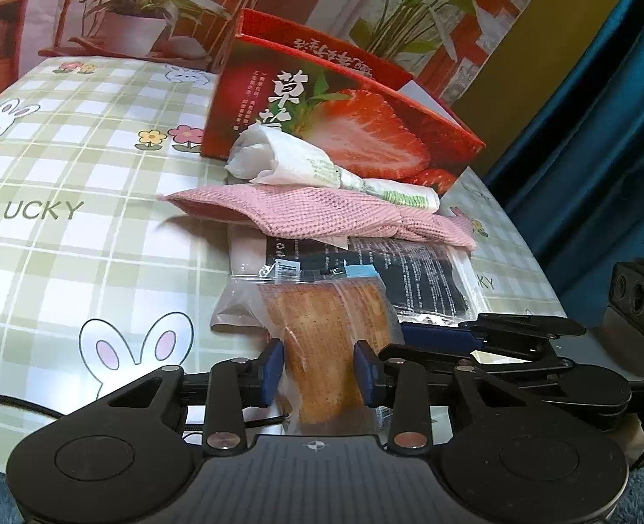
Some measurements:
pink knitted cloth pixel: (323, 214)
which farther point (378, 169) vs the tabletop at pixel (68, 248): Point (378, 169).
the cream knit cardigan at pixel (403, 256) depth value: Not visible.
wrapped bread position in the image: (327, 332)
